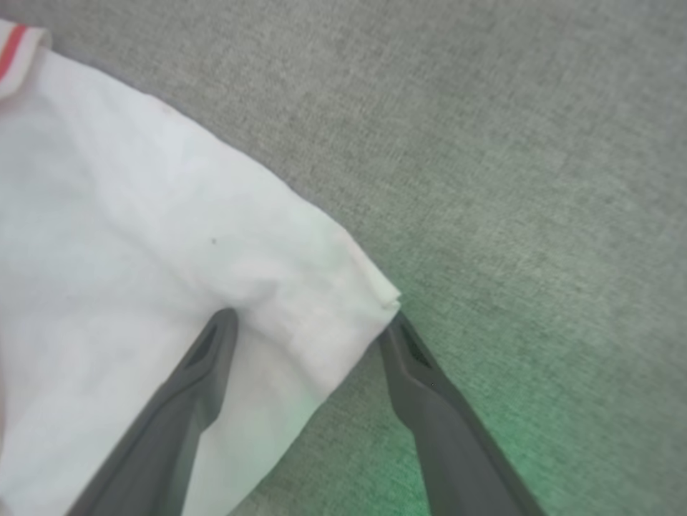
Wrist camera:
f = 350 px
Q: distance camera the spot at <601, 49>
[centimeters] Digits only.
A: 11.4
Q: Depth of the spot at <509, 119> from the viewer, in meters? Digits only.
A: 0.113
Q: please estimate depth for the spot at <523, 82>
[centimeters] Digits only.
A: 11.4
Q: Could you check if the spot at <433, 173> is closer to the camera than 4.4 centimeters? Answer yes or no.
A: no
